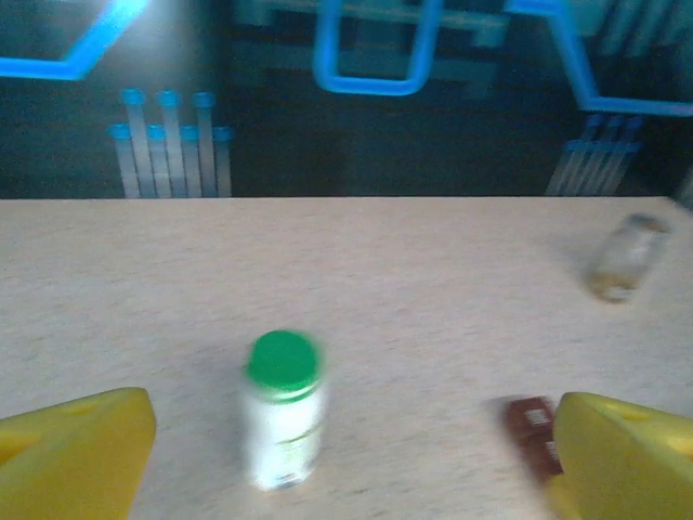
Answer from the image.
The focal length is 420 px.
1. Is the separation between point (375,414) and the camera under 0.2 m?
no
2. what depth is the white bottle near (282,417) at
0.222 m
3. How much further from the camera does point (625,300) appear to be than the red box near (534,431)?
0.170 m
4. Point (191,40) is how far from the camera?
0.437 m
